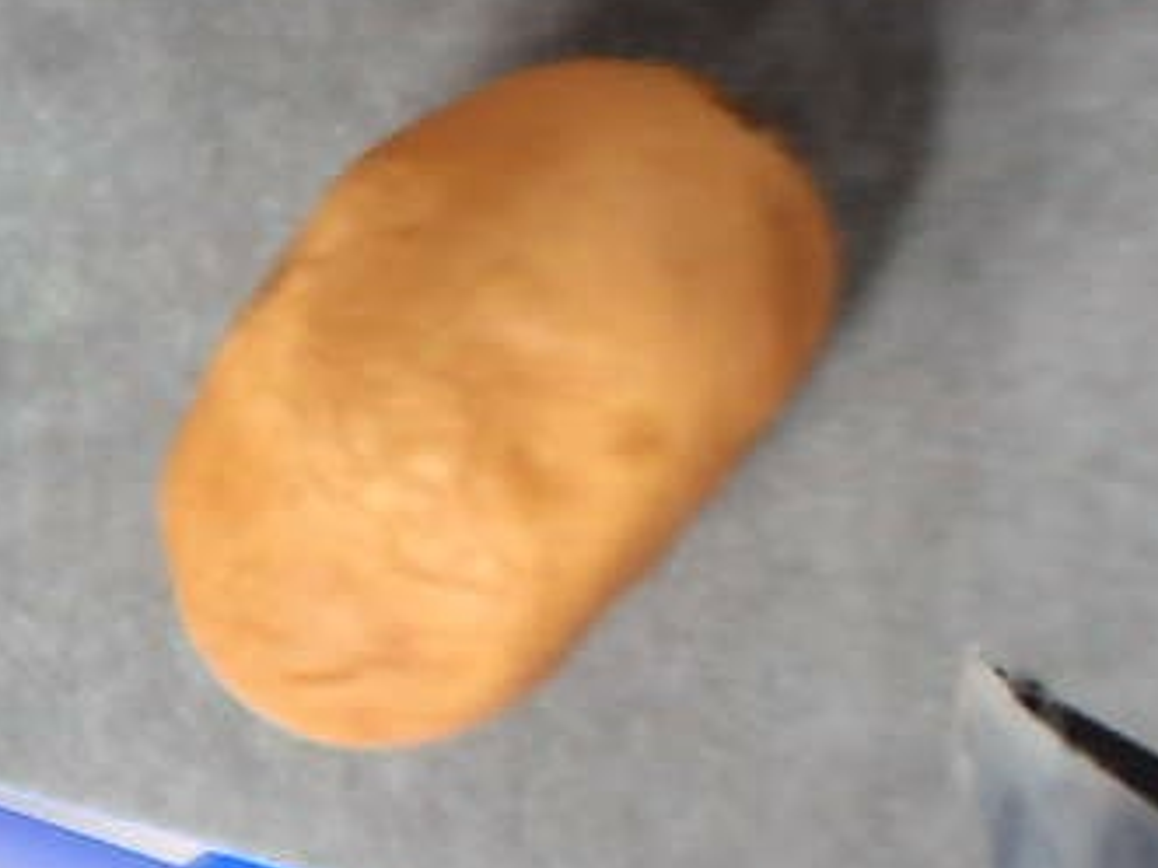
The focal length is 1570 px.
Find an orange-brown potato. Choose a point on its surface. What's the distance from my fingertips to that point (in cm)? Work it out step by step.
Where the fingertips would meet: at (446, 698), depth ≈ 13.4 cm
Orange-brown potato: at (516, 344), depth ≈ 16.1 cm
Ahead = object depth - fingertip depth = 16.1 - 13.4 = 2.7 cm
Right of the fingertips ≈ 0.7 cm
Down from the fingertips ≈ -3.1 cm
Total distance = √(ahead² + right² + down²) = √(2.7² + 0.7² + (-3.1)²) = 4.2 cm
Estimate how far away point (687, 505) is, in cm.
17.4
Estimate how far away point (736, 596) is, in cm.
21.2
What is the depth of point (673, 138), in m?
0.16
